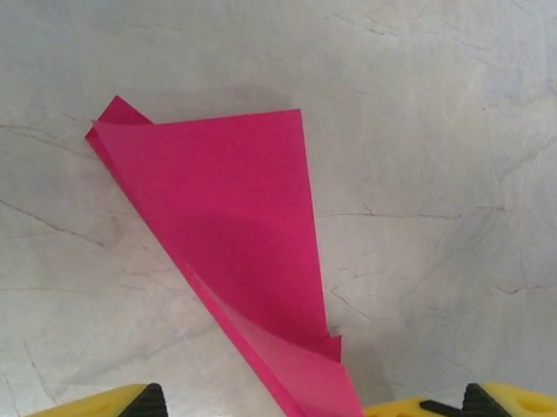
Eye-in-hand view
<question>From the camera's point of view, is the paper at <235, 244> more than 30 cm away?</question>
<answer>no</answer>
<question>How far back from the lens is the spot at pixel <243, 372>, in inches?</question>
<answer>Depth: 7.3 in.</answer>
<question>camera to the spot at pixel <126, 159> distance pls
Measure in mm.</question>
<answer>Looks like 157 mm.</answer>
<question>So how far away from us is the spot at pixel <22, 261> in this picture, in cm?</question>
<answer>The depth is 14.6 cm.</answer>
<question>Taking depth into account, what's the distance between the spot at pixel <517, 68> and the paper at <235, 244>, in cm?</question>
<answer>They're about 19.1 cm apart.</answer>
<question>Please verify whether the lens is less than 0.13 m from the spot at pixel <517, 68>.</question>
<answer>no</answer>
